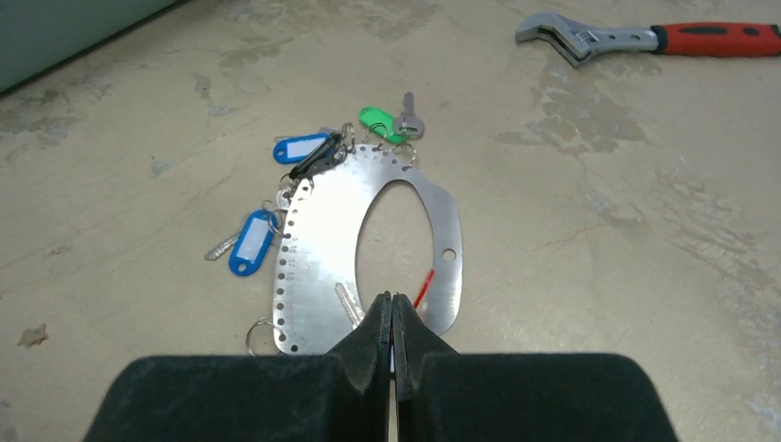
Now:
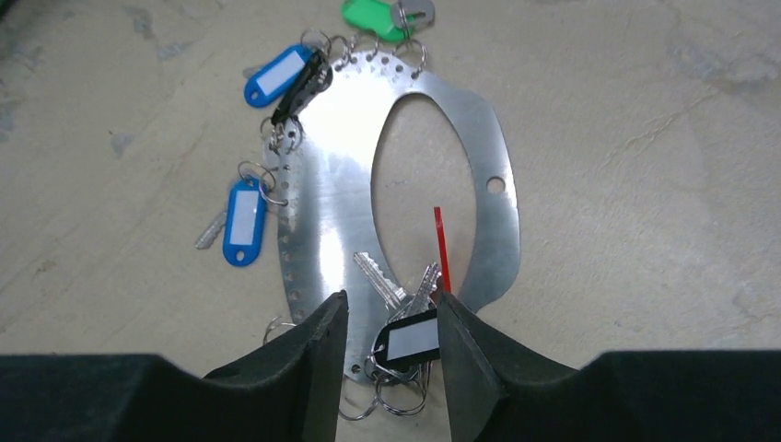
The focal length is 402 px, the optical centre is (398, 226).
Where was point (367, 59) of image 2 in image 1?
[373, 150]
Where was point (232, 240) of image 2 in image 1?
[239, 254]
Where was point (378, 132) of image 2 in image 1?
[369, 201]
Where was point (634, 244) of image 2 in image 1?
[540, 313]
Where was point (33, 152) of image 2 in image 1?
[79, 158]
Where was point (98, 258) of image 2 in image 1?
[112, 252]
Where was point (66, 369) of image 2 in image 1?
on the gripper
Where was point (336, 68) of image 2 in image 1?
[349, 151]
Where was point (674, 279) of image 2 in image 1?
[564, 342]
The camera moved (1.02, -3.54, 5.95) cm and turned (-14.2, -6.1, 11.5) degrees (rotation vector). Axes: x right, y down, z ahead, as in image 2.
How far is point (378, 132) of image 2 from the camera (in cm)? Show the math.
In image 1: (369, 201)
Lens distortion: small
With the camera's turn undone = (369, 201) rotated by (14.2, 6.1, -11.5) degrees = (397, 100)
Shift in y = 100 - 132 = -32 px
Pixels from centre = 100 - 226 = -126 px
Depth = (focal length · move down - pixels from centre · move ahead) / shift = (402 · (-3.54) - (-126) · 5.95) / (-32) = (-1423.08 - (-749.7)) / (-32) = -673.38 / (-32) = 21.0 cm
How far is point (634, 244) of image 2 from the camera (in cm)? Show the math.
In image 1: (540, 313)
Lens distortion: small
With the camera's turn undone = (540, 313) rotated by (14.2, 6.1, -11.5) degrees = (593, 179)
Shift in y = 179 - 244 = -65 px
Pixels from centre = 179 - 226 = -47 px
Depth = (focal length · move down - pixels from centre · move ahead) / shift = (402 · (-3.54) - (-47) · 5.95) / (-65) = (-1423.08 - (-279.65)) / (-65) = -1143.43 / (-65) = 17.6 cm
